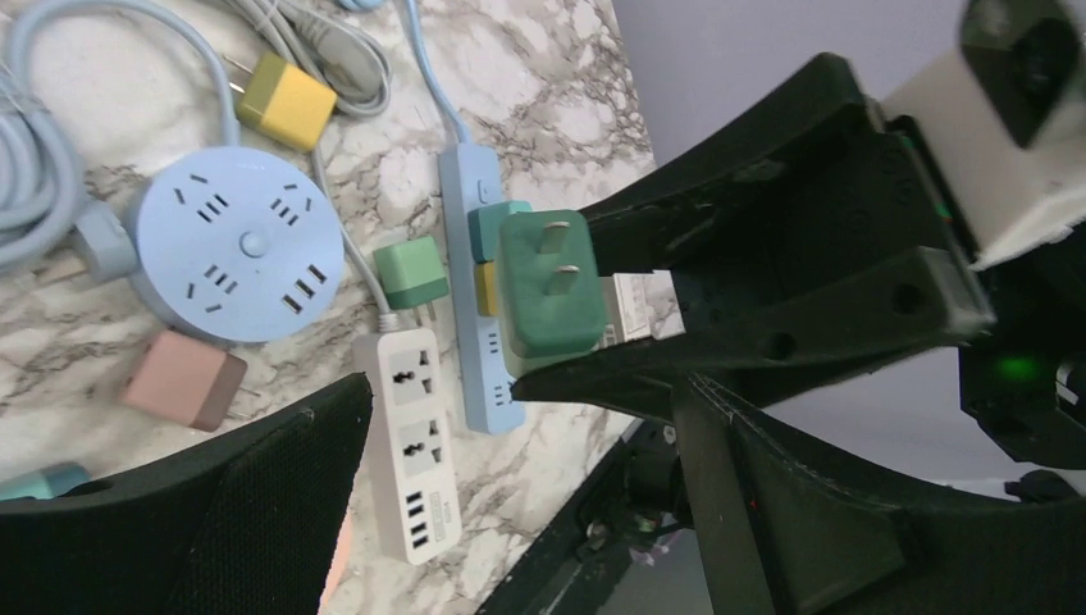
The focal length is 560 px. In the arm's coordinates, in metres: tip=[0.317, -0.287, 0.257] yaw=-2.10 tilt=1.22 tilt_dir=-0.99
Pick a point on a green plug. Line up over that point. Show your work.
Green plug: pixel (552, 314)
Spot straight below the gripper: (208, 384)
Error right in the image ≈ 0.009 m
Error up in the image ≈ 0.019 m
Image right, in the arm's axes = (cos(yaw), sin(yaw)) = (cos(-2.10), sin(-2.10)) = (-0.505, -0.863)
Image up, in the arm's axes = (-sin(yaw), cos(yaw)) = (0.863, -0.505)
Move = error right × image right + error up × image up = 0.009 × (-0.505, -0.863) + 0.019 × (0.863, -0.505) = (0.012, -0.017) m
Goal = tip + move = (0.317, -0.287) + (0.012, -0.017) = (0.329, -0.304) m
Length of the move = √(0.012² + (-0.017)²) = 0.021 m
Already lined up (within 0.02 m)? 0.021 ≥ 0.02, so no
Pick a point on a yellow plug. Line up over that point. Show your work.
Yellow plug: pixel (284, 105)
Spot straight below the gripper: (208, 384)
Error right in the image ≈ 0.027 m
Error up in the image ≈ 0.160 m
Image right, in the arm's axes = (cos(yaw), sin(yaw)) = (cos(-2.10), sin(-2.10)) = (-0.505, -0.863)
Image up, in the arm's axes = (-sin(yaw), cos(yaw)) = (0.863, -0.505)
Move = error right × image right + error up × image up = 0.027 × (-0.505, -0.863) + 0.160 × (0.863, -0.505) = (0.124, -0.104) m
Goal = tip + move = (0.317, -0.287) + (0.124, -0.104) = (0.441, -0.391) m
Length of the move = √(0.124² + (-0.104)²) = 0.162 m
Already lined up (within 0.02 m)? 0.162 ≥ 0.02, so no
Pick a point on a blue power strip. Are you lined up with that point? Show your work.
Blue power strip: pixel (469, 173)
Spot straight below the gripper: (208, 384)
Error right in the image ≈ 0.173 m
Error up in the image ≈ 0.162 m
Image right, in the arm's axes = (cos(yaw), sin(yaw)) = (cos(-2.10), sin(-2.10)) = (-0.505, -0.863)
Image up, in the arm's axes = (-sin(yaw), cos(yaw)) = (0.863, -0.505)
Move = error right × image right + error up × image up = 0.173 × (-0.505, -0.863) + 0.162 × (0.863, -0.505) = (0.052, -0.231) m
Goal = tip + move = (0.317, -0.287) + (0.052, -0.231) = (0.369, -0.518) m
Length of the move = √(0.052² + (-0.231)²) = 0.237 m
Lined up (within 0.02 m)? 0.237 ≥ 0.02, so no
